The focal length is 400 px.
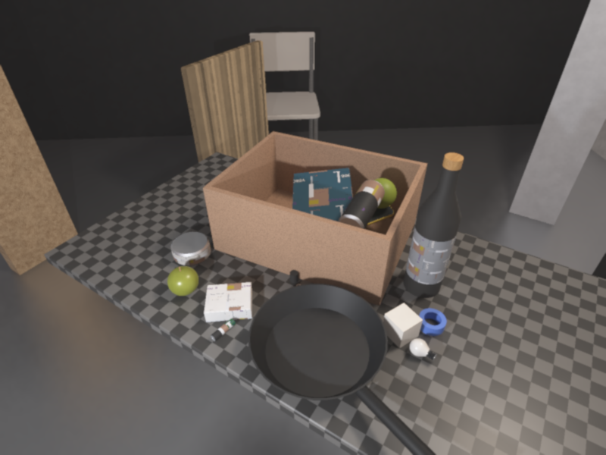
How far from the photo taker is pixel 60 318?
6.039 ft

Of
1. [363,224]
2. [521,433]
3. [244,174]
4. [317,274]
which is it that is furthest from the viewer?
[244,174]

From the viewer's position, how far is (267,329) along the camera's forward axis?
0.739 m

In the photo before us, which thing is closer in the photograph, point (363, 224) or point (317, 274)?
point (363, 224)

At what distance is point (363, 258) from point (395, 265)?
15.6cm

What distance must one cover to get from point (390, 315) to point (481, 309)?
0.209m

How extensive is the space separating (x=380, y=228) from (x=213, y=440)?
39.33 inches

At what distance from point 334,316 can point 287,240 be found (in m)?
0.177

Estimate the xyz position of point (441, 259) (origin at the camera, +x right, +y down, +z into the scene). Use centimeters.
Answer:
(26.0, 6.0, 75.0)

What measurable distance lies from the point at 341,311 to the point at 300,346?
0.112 meters

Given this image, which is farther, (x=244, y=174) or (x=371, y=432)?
(x=244, y=174)

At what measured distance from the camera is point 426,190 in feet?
8.731

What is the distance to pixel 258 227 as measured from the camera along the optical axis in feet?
2.708

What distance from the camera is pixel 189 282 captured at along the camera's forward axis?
2.606 feet

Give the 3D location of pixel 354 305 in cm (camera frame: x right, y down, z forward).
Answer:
(9.8, 14.9, 76.4)

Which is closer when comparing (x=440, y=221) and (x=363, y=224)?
(x=440, y=221)

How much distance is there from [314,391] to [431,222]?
1.148 ft

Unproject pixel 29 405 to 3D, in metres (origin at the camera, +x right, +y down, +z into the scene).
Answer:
(-1.036, 0.674, 1.515)

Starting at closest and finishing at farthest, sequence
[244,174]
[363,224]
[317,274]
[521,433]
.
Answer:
[521,433], [363,224], [317,274], [244,174]

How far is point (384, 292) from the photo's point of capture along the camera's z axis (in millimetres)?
815

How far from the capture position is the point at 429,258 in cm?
74.9

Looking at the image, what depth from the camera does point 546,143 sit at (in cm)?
214.8

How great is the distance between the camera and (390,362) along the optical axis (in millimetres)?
699
